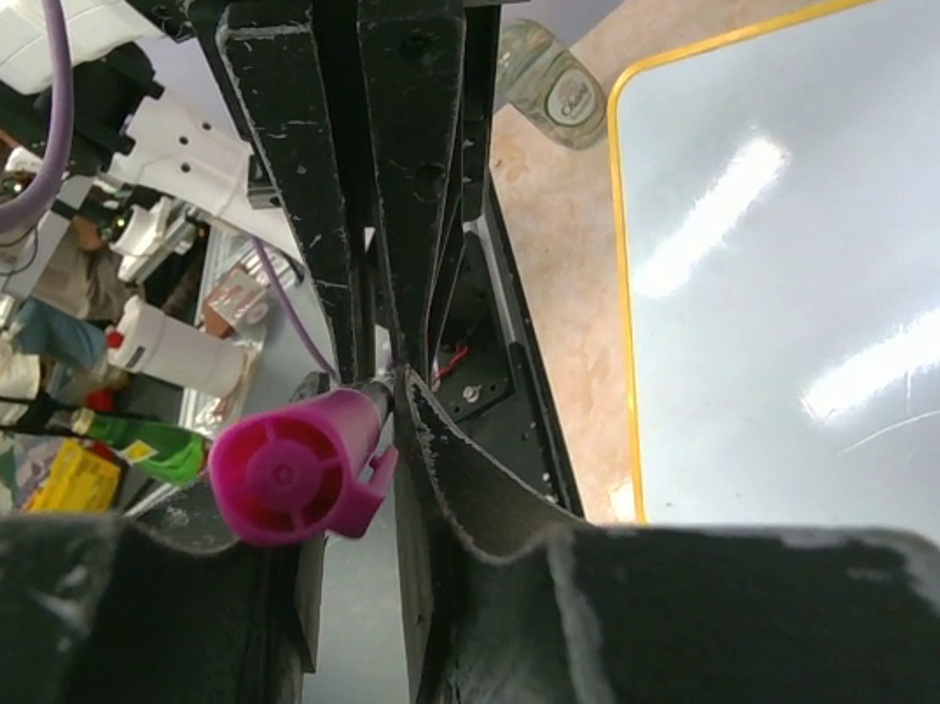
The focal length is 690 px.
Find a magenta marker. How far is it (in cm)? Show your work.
Location: (289, 463)
Edge pixels: (296, 404), (312, 536)
Apparent size = √((312 - 296)² + (536 - 404)²) = 133 px
Physical size ≈ 1.2 cm
Depth = focal length · physical size / apparent size = 690 · 1.2 / 133 = 6.2 cm
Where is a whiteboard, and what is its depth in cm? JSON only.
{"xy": [774, 145], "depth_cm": 31.2}
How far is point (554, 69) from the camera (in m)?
0.571
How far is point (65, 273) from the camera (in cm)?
157.7
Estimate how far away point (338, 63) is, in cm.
15.8
